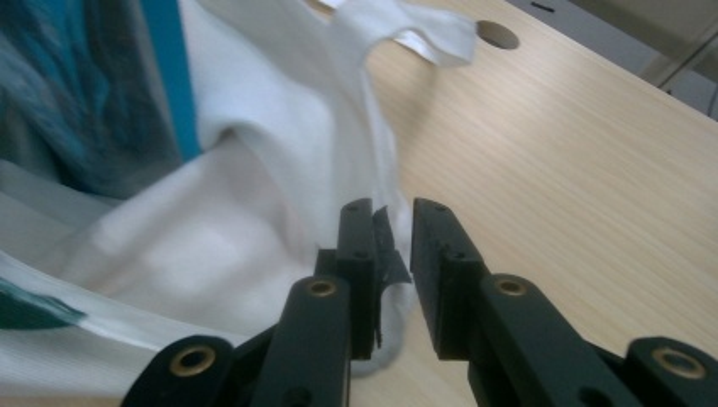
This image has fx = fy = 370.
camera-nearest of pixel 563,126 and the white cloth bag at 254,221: white cloth bag at 254,221
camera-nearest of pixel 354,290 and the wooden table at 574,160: pixel 354,290
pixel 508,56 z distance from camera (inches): 13.9
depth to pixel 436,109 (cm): 28.3
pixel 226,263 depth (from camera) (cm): 17.6
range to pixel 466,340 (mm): 78
